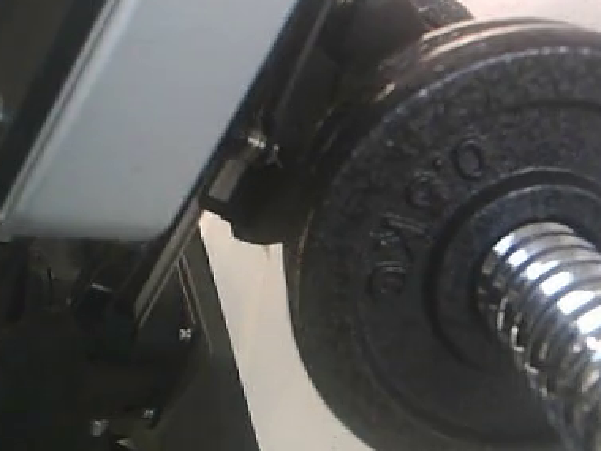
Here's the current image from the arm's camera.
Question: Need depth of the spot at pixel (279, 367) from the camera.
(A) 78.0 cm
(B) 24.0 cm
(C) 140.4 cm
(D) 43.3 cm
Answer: D

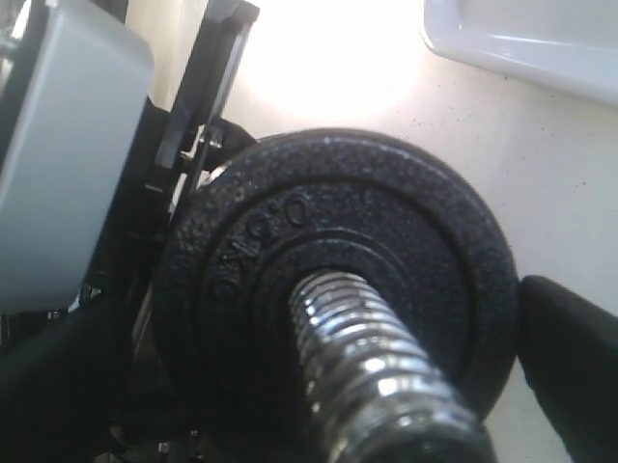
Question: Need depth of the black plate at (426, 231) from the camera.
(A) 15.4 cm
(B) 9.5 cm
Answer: B

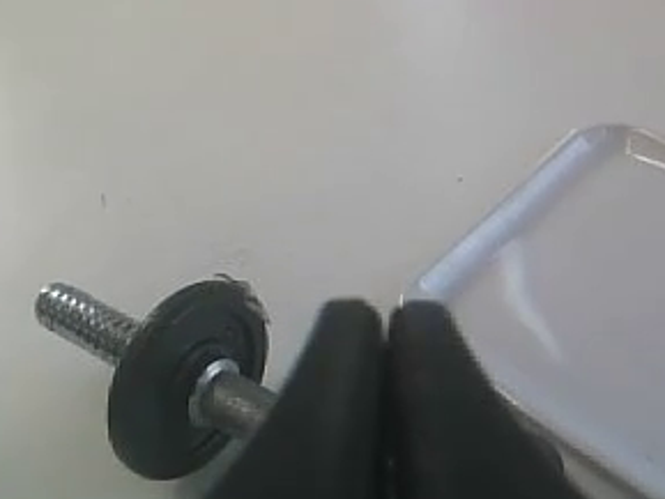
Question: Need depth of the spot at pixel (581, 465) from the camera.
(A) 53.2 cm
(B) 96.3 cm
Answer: A

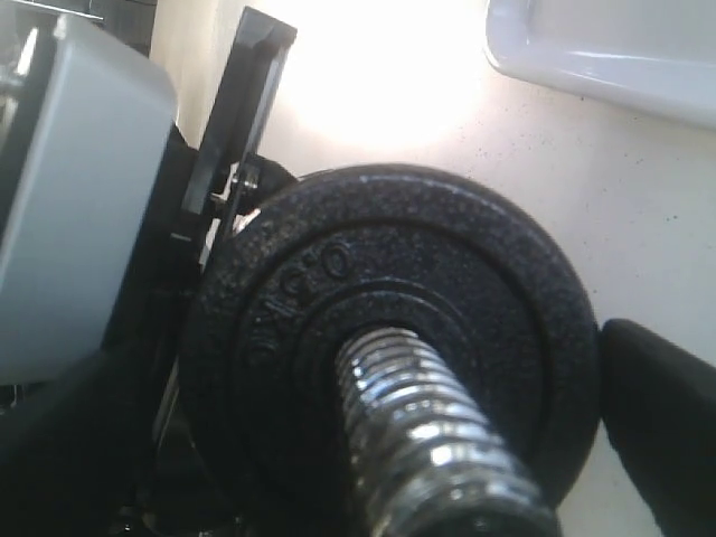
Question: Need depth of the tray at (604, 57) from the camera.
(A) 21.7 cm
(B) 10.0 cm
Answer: A

